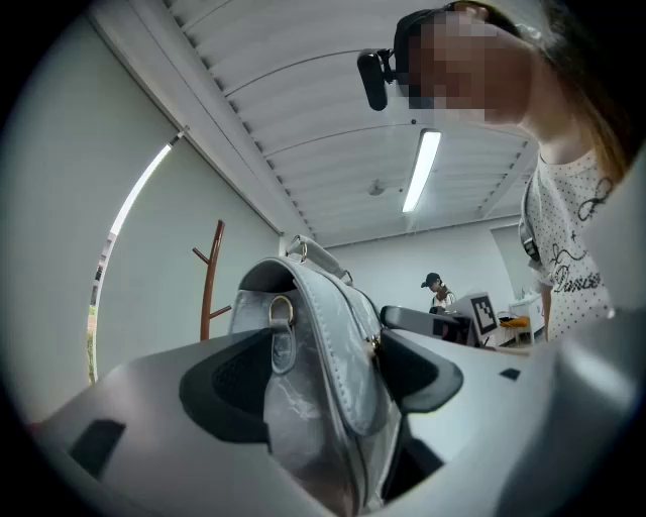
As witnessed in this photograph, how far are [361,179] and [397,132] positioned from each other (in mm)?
709

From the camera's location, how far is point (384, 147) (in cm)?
139.7

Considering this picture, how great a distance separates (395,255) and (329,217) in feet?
4.645

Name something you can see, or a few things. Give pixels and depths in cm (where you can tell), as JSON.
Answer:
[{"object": "coat rack", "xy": [209, 279], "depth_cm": 50.8}, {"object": "ceiling light", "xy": [423, 169], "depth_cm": 123.2}, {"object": "cap", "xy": [433, 280]}]

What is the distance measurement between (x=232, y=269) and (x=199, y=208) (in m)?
0.575

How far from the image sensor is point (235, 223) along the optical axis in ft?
4.397

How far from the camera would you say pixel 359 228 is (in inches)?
114.50

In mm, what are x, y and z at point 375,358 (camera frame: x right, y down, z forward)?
(39, 77, 99)

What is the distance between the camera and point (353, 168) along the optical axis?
1660 millimetres

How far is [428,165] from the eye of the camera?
3.860 feet

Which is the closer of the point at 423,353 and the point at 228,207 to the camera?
the point at 423,353

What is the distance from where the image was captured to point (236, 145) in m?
1.082

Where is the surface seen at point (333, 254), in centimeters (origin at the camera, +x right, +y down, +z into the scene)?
(19.3, -4.7, 306.2)

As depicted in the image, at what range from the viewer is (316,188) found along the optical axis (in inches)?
75.74

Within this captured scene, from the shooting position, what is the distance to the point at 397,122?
44.18 inches

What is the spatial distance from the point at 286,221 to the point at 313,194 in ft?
1.781

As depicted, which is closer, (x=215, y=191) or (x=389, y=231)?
(x=215, y=191)

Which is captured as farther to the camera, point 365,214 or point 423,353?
point 365,214
